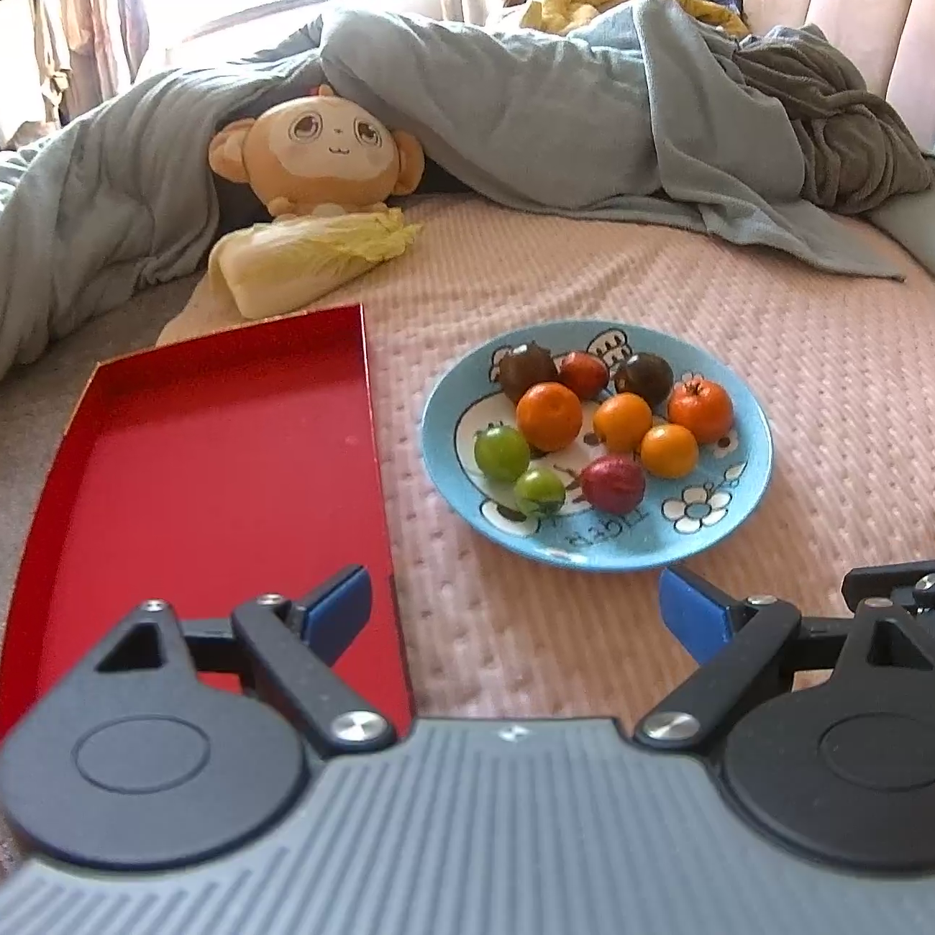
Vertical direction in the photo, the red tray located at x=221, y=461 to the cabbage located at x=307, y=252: up.
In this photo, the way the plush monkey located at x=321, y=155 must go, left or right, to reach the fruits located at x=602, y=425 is right.
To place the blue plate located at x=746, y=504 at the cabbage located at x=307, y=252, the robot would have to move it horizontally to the left in the image.
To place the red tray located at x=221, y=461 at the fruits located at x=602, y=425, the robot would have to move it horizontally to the right in the image.
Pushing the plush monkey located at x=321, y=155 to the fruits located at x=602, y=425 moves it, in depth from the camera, closer
